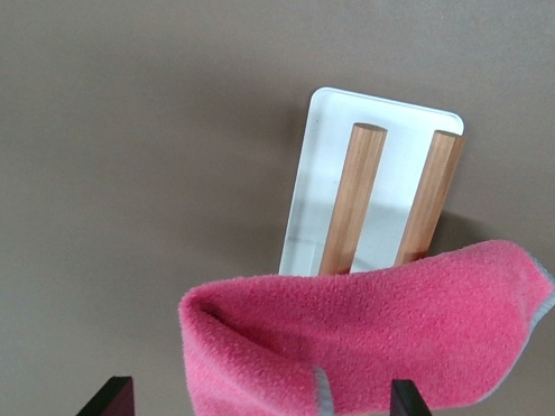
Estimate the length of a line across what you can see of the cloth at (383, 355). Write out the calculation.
Actual span ≈ 18.0 cm
Opposite edges: (188, 385), (530, 334)
Span in the image = √((530 - 188)² + (385 - 334)²) = 346 px
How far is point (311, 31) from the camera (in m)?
0.287
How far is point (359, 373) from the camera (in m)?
0.207
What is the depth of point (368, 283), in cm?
20.2
